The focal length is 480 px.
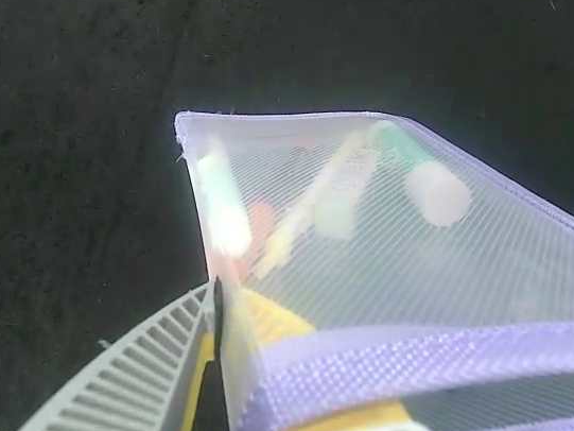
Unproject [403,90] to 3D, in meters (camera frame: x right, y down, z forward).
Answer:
(0.065, -0.070, 0.274)

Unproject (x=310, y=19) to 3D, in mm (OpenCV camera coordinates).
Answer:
(13, -108, 267)

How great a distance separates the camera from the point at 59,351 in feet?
0.822

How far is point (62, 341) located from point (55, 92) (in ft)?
0.428

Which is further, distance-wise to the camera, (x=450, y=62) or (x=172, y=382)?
(x=450, y=62)

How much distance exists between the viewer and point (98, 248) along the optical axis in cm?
25.2

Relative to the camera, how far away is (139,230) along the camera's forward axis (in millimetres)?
255

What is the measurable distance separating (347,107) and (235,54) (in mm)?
68

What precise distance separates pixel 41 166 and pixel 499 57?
0.260m

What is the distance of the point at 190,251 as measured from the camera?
0.259 metres

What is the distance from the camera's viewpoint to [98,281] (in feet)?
0.829

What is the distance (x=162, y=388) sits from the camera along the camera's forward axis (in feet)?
0.289

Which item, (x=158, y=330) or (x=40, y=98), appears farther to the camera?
(x=40, y=98)

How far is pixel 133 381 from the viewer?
0.087 metres

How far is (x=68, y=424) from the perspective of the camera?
0.076 metres

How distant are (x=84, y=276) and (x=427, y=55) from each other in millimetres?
223

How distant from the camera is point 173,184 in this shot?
0.257m

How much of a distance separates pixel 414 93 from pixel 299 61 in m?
0.067

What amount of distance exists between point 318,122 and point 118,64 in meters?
0.111

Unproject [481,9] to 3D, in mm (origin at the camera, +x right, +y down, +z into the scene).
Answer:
(110, -117, 280)

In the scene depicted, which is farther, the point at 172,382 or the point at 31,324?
the point at 31,324
